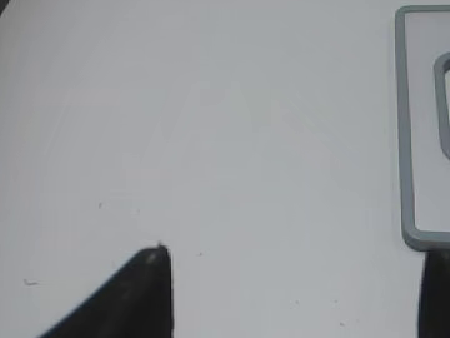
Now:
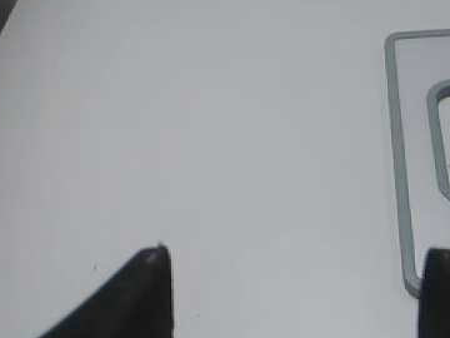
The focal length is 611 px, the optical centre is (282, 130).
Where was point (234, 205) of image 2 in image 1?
[239, 157]
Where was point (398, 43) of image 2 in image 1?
[408, 15]
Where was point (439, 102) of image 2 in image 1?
[445, 72]
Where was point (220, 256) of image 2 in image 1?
[223, 202]
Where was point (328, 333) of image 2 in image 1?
[325, 277]
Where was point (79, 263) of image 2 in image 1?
[83, 202]
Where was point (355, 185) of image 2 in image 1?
[359, 144]
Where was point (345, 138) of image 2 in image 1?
[351, 100]
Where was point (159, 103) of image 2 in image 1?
[169, 60]
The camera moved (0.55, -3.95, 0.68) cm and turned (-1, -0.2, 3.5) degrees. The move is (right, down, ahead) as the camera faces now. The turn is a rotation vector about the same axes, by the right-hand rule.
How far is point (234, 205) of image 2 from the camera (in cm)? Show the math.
Same point in image 1: (239, 157)
Lens distortion: small
With the camera's turn undone = (239, 157) rotated by (1, 0.2, -3.5) degrees = (243, 149)
Disparity in y = 149 - 205 = -56 px
Pixels from centre = 149 - 130 = 19 px
Depth = (focal length * move down - pixels from centre * move ahead) / disparity = (611 * (-3.95) - 19 * 0.68) / (-56) = (-2413.45 - 12.92) / (-56) = -2426.37 / (-56) = 43.3 cm
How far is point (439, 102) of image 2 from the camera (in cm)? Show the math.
Same point in image 1: (445, 72)
Lens distortion: small
With the camera's turn undone = (445, 72) rotated by (1, 0.2, -3.5) degrees = (443, 51)
Disparity in y = 51 - 102 = -51 px
Pixels from centre = 51 - 130 = -79 px
Depth = (focal length * move down - pixels from centre * move ahead) / disparity = (611 * (-3.95) - (-79) * 0.68) / (-51) = (-2413.45 - (-53.72)) / (-51) = -2359.73 / (-51) = 46.3 cm
